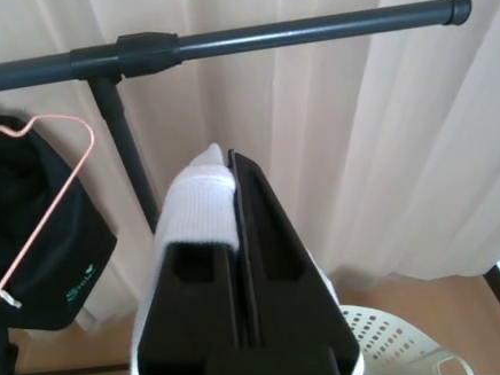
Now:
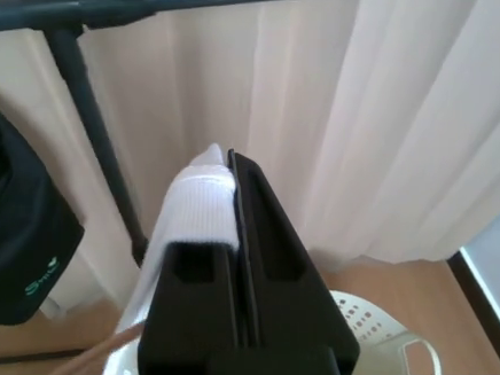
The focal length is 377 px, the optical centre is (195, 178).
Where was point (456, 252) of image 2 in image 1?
[493, 267]
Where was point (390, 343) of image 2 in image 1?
[424, 360]
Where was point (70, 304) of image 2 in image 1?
[104, 316]
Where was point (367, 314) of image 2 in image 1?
[398, 331]
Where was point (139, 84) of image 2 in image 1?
[168, 108]
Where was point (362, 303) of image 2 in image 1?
[394, 319]
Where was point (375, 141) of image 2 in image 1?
[398, 156]
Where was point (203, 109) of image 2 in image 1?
[228, 130]
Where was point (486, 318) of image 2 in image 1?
out of view
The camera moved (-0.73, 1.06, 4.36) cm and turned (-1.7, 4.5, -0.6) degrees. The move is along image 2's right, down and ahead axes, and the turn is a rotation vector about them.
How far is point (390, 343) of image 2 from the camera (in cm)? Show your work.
In image 1: (424, 360)
Lens distortion: small
Corrected for the turn = (424, 360) rotated by (1.7, -4.5, 0.6) degrees = (381, 341)
Shift in x = 381 − 390 = -9 px, too small to triangulate
Depth by eye ≈ 97.8 cm
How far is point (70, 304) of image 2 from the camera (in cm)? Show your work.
In image 1: (104, 316)
Lens distortion: small
Corrected for the turn = (104, 316) rotated by (1.7, -4.5, 0.6) degrees = (72, 305)
Shift in x = 72 − 70 = 2 px, too small to triangulate
Depth by eye ≈ 126.9 cm
